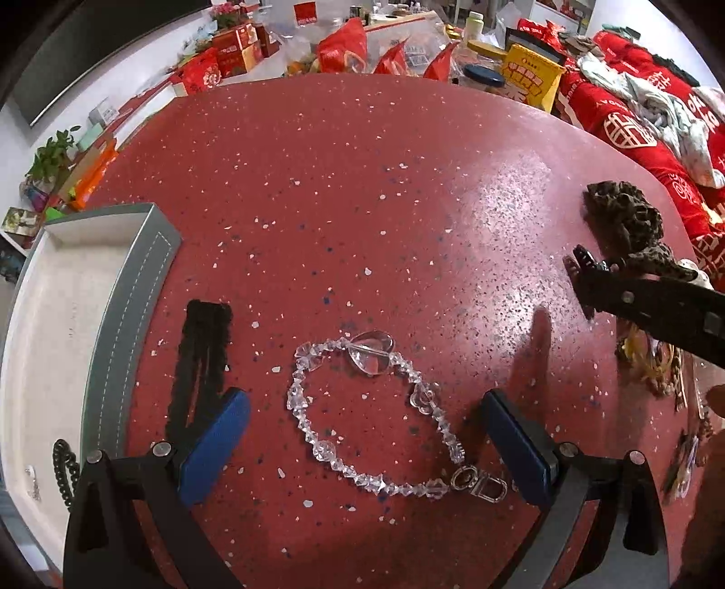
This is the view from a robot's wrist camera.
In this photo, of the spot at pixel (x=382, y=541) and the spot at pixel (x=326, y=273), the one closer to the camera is the spot at pixel (x=382, y=541).
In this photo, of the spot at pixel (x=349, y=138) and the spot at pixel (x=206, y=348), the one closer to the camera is the spot at pixel (x=206, y=348).
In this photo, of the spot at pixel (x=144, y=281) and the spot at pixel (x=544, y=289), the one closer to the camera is the spot at pixel (x=144, y=281).
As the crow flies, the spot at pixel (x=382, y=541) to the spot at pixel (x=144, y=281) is 169 mm.
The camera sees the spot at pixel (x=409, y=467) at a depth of 102 mm.
